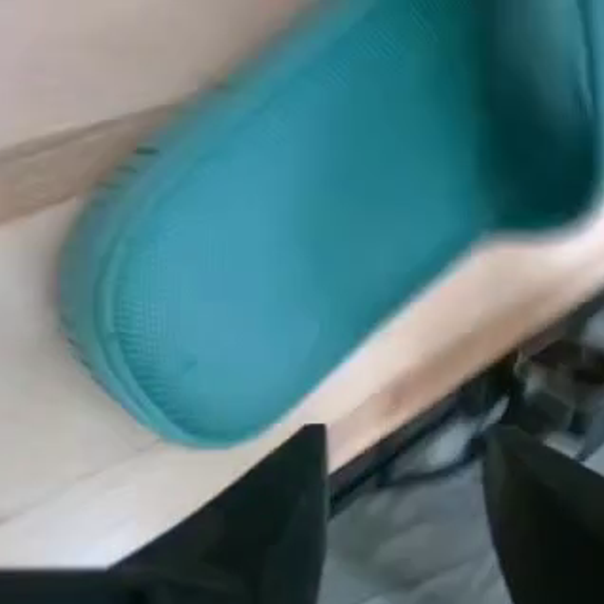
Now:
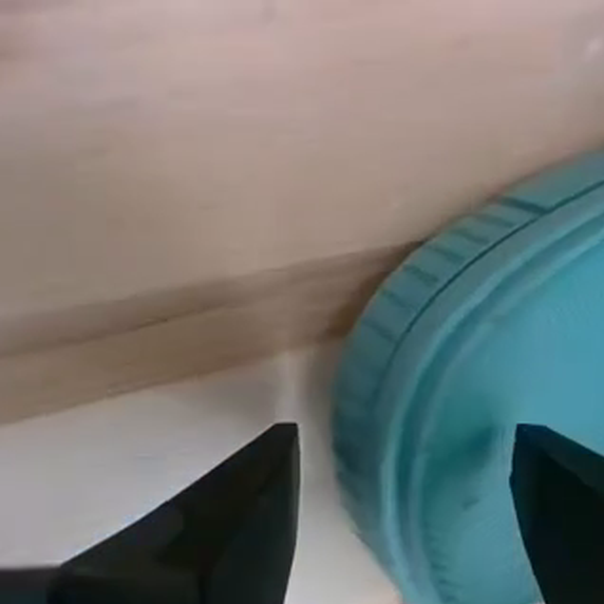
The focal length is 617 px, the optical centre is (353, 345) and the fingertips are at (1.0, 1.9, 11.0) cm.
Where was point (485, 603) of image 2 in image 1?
[233, 424]
